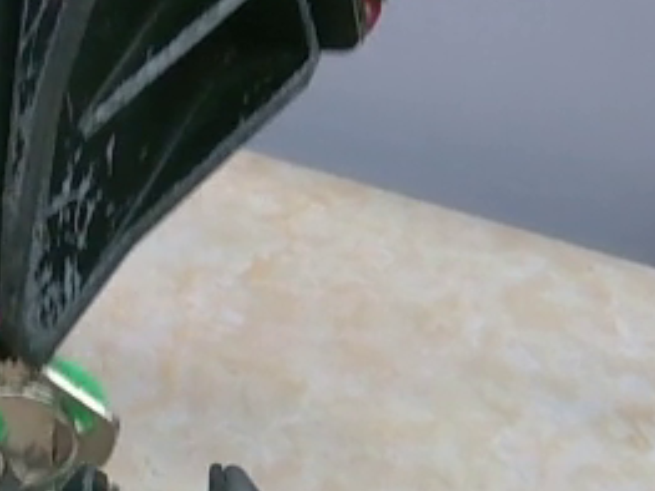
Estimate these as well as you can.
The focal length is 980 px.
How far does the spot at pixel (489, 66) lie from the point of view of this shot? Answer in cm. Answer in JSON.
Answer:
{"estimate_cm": 71.5}
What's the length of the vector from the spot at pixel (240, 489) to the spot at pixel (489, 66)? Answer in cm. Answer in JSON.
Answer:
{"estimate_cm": 61.7}
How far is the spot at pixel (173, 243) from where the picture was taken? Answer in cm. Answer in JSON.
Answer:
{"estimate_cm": 58.3}
